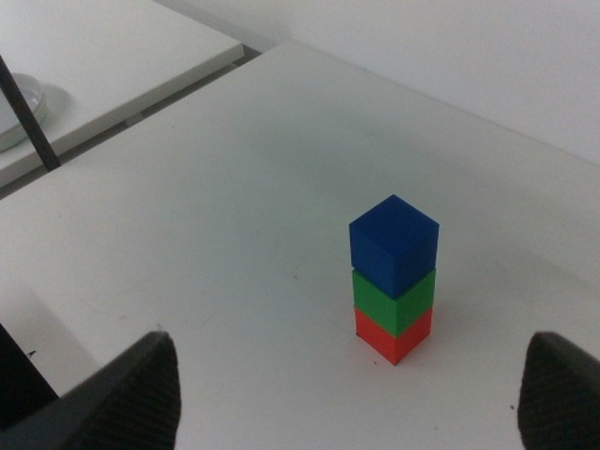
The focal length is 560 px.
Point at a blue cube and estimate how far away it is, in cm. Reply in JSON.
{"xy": [391, 233], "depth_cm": 42.2}
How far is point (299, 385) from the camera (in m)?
0.504
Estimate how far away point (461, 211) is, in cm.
64.4
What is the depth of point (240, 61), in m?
1.005
